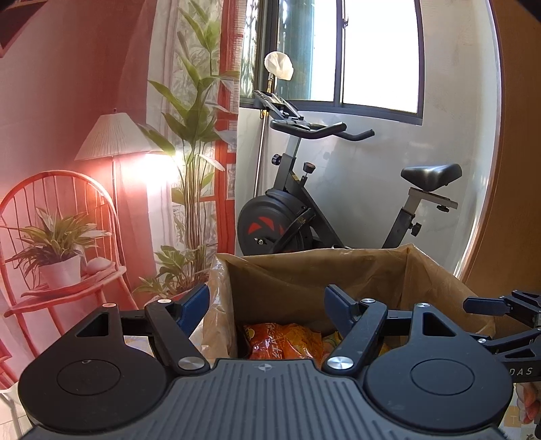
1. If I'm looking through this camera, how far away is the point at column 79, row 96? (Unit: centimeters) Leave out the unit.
46.0
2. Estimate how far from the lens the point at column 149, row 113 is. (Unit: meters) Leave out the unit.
0.649
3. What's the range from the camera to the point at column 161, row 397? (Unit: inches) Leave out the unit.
1.8
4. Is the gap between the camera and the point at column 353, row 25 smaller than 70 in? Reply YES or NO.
YES
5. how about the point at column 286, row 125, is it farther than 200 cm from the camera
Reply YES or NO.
NO
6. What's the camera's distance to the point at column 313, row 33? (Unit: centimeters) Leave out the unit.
131.9
